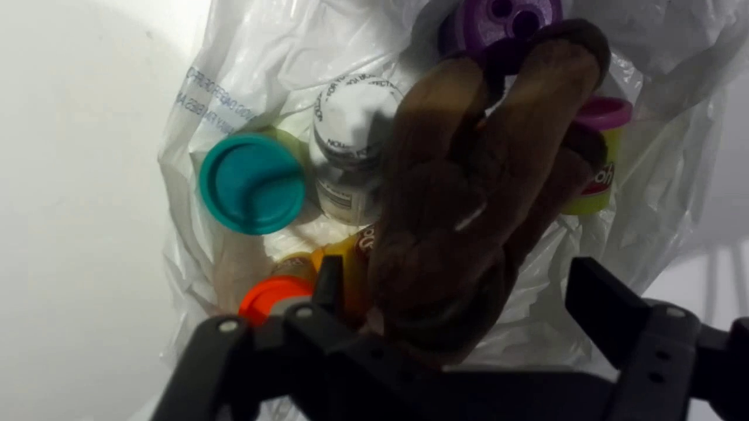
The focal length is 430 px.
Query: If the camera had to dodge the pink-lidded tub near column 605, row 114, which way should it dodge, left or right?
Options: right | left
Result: left
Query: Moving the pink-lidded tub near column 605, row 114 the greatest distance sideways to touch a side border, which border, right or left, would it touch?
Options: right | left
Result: left
